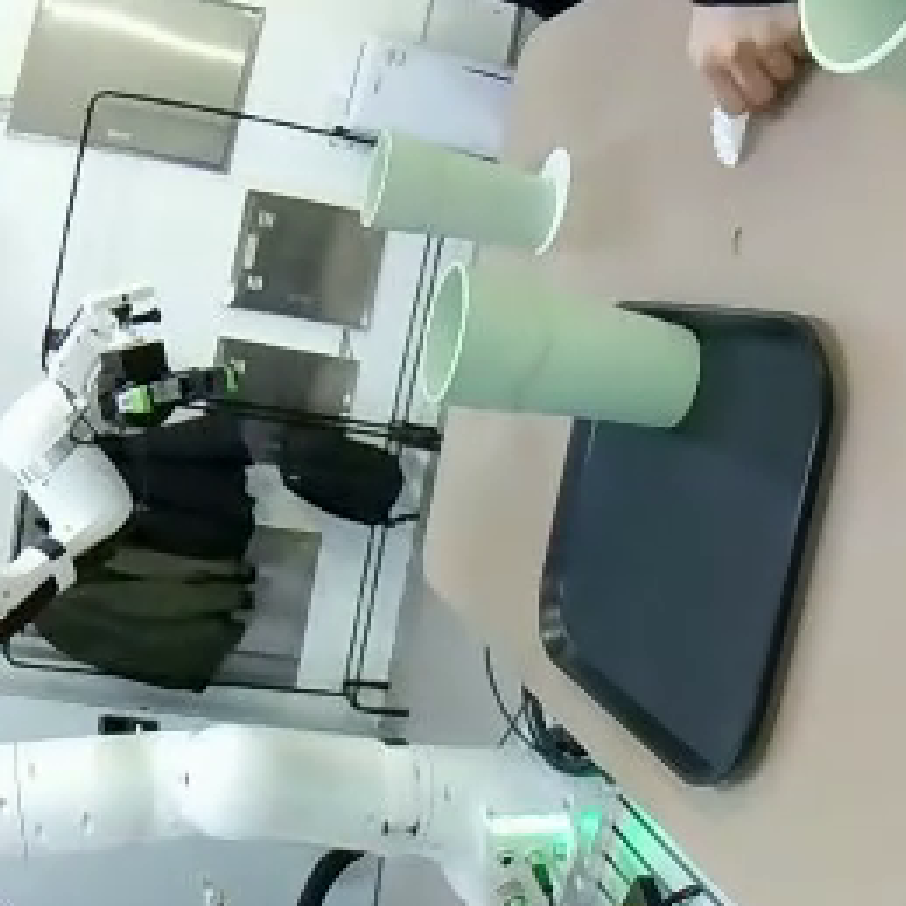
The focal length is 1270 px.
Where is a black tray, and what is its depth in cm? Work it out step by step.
Position in the image: (680, 526)
Opposite edges: (639, 736), (728, 311)
Span in the image = √((728 - 639)² + (736 - 311)²) = 434 px
Real span ≈ 26.5 cm
Depth = focal length · real span / span in the image = 1270 · 26.5 / 434 = 77.5 cm
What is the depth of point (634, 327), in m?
0.761
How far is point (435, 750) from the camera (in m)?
1.211
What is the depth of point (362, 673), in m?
4.871
